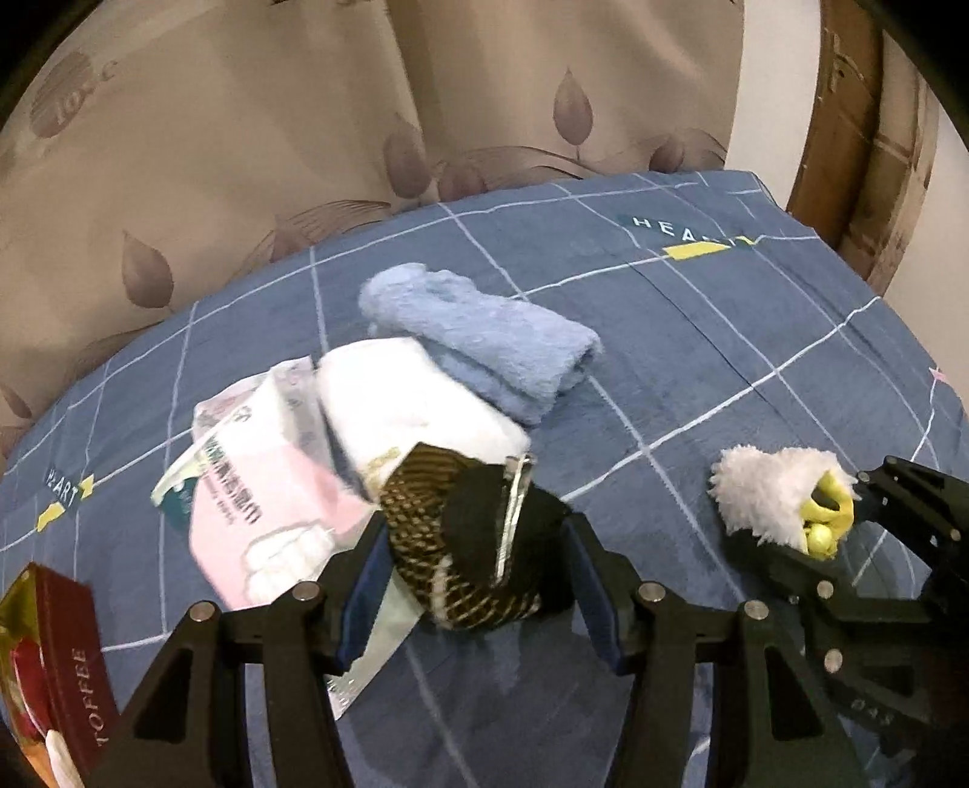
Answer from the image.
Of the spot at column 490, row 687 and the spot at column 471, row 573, the spot at column 471, row 573 is higher.
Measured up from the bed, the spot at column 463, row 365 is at 1 in.
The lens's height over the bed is 6 in.
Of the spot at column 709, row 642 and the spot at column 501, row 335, the spot at column 501, row 335 is lower.
